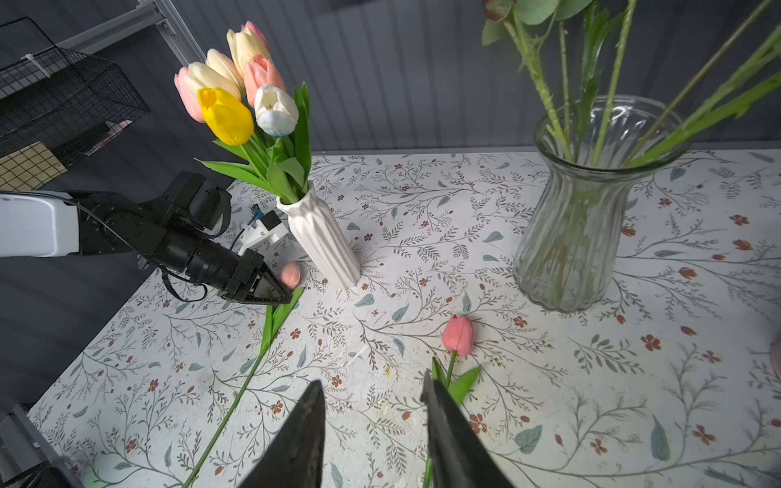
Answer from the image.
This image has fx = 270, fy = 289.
* **fingertips to the pink tulip at [459, 331] along approach axis:** 18.8 centimeters
* **TCP lateral offset to the white vase:** left by 8.7 centimeters
* **L/R of the pink tulip at [459, 331] w.r.t. gripper:** right
* **the white vase camera distance:** 35.4 centimeters
